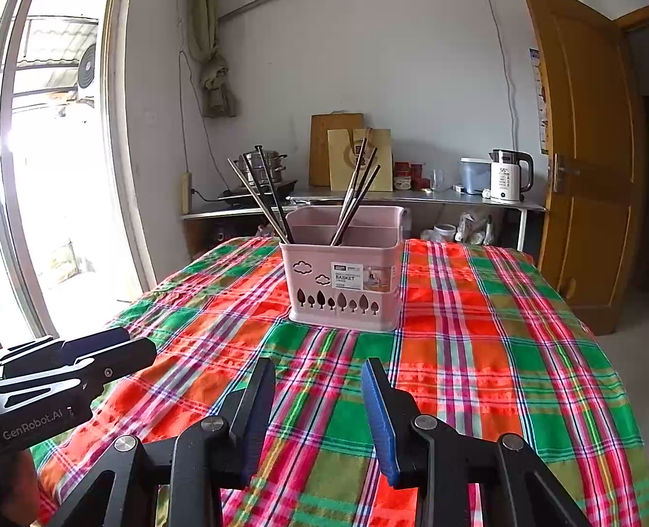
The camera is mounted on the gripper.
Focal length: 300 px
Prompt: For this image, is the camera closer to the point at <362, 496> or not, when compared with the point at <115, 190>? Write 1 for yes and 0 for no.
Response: 1

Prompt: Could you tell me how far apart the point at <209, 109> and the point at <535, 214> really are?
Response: 192.2 cm.

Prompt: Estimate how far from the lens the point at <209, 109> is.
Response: 161.2 cm.

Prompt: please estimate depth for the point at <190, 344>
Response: 35.3 cm.

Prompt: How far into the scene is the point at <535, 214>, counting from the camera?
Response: 112.0 cm.

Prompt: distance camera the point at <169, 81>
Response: 124.8 cm.

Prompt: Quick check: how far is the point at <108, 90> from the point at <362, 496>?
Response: 172.1 cm.

